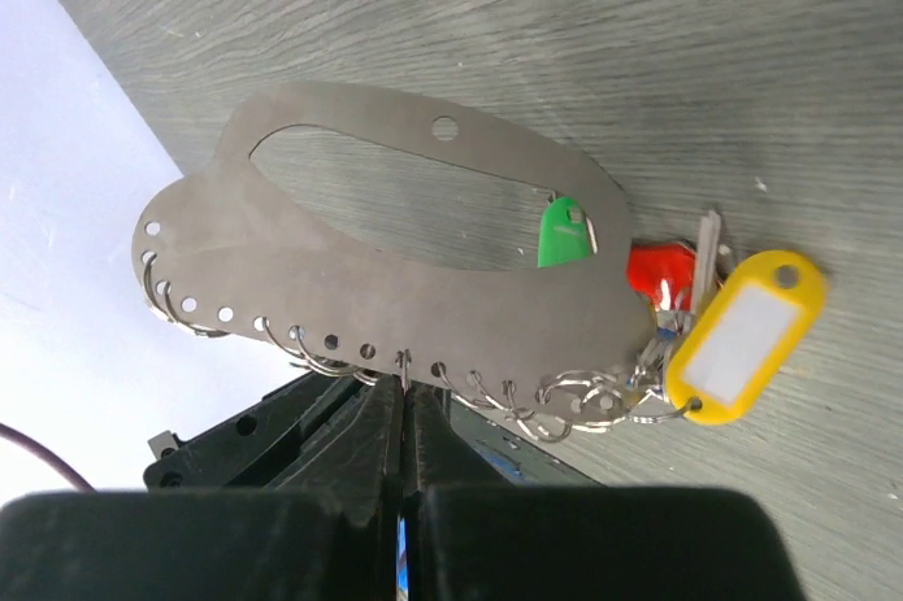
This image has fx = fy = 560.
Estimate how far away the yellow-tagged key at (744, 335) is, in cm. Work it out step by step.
Real size ≈ 2.2 cm
Edge pixels: (707, 308), (781, 363)
Size in the image = √((781 - 707)² + (363 - 308)²) = 92 px
Distance from the camera = focal length × real size / size in the image = 560 × 2.2 / 92 = 13.4 cm
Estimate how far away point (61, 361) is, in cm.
66.8
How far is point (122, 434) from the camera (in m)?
0.73
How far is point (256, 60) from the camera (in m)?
0.29
